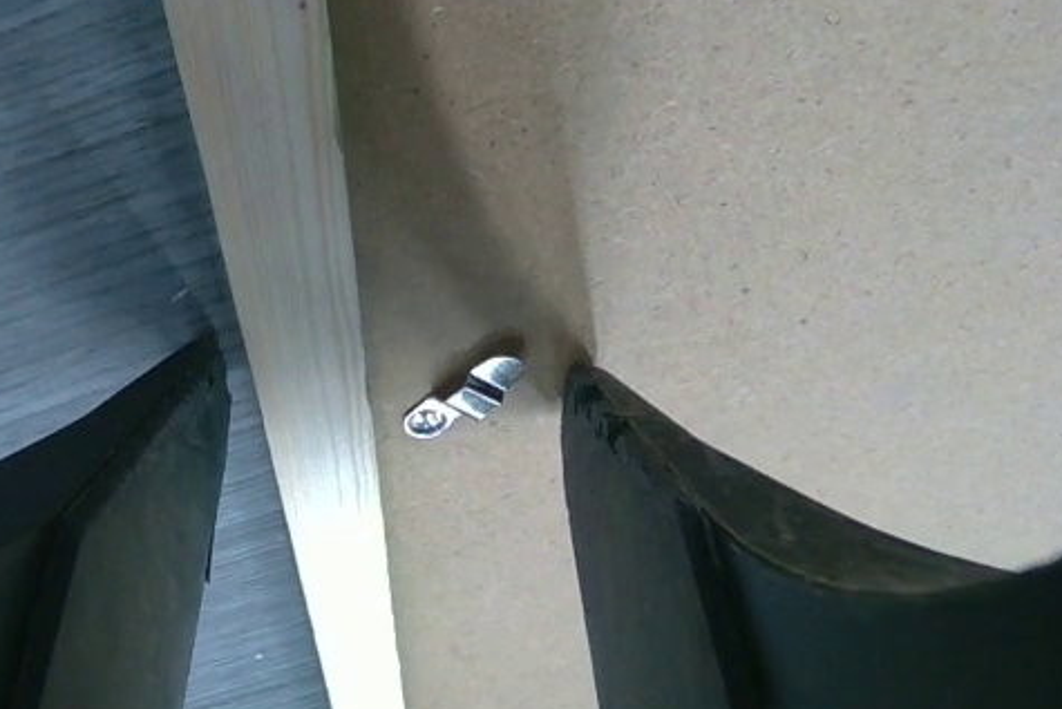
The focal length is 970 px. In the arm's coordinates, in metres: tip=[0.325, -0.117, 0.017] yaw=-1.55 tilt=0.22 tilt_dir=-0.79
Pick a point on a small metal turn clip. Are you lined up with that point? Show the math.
Small metal turn clip: at (459, 396)
Spot straight below the gripper: (388, 371)
Error right in the image ≈ 0.012 m
Error up in the image ≈ -0.008 m
Image right, in the arm's axes = (cos(yaw), sin(yaw)) = (cos(-1.55), sin(-1.55)) = (0.021, -1.000)
Image up, in the arm's axes = (-sin(yaw), cos(yaw)) = (1.000, 0.021)
Move = error right × image right + error up × image up = 0.012 × (0.021, -1.000) + (-0.008) × (1.000, 0.021) = (-0.008, -0.012) m
New position = tip + move = (0.325, -0.117) + (-0.008, -0.012) = (0.317, -0.129) m
Distance to move = √((-0.008)² + (-0.012)²) = 0.014 m
Lined up (within 0.02 m)? 0.014 < 0.02, so yes
